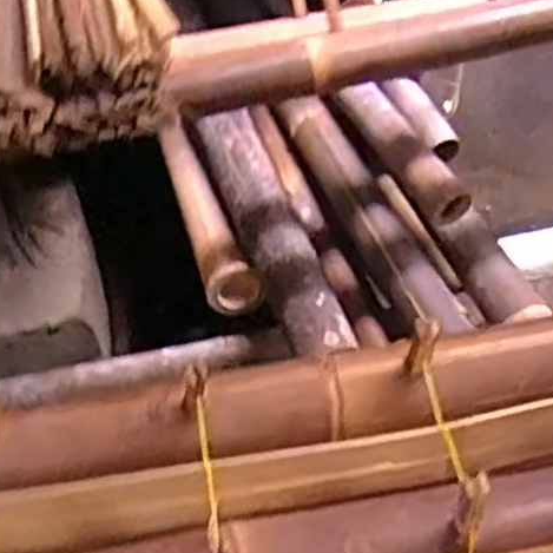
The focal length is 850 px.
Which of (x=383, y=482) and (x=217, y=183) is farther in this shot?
(x=217, y=183)

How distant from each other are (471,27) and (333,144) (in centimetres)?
43.4

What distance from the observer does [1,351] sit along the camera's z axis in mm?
1778

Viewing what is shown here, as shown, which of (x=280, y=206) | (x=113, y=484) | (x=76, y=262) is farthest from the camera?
(x=76, y=262)

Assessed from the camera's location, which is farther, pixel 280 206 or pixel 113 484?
pixel 280 206

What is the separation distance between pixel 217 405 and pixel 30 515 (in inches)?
5.34

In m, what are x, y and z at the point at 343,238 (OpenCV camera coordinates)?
(0.101, -0.058, 1.281)

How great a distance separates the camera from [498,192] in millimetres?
1625

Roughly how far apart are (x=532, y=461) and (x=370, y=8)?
2.032ft

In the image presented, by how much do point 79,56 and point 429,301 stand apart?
0.633m

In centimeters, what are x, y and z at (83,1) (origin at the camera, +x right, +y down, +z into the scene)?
(-18.4, -26.1, 79.4)

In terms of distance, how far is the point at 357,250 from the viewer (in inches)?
50.04

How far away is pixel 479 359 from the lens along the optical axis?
2.055ft

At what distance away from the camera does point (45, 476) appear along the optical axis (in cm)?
58.8

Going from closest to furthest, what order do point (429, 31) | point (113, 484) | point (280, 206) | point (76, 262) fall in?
point (113, 484) < point (429, 31) < point (280, 206) < point (76, 262)

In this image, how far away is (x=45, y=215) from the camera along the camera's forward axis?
1.982 m

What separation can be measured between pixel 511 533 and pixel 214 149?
0.874 meters

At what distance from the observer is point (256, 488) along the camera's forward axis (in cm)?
57.5

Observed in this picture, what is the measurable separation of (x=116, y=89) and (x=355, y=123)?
641 mm

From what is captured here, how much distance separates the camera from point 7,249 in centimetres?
187.1

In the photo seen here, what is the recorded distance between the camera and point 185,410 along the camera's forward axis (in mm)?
598

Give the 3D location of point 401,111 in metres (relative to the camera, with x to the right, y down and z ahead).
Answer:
(0.193, -0.254, 1.290)

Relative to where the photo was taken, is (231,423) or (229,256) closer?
(231,423)
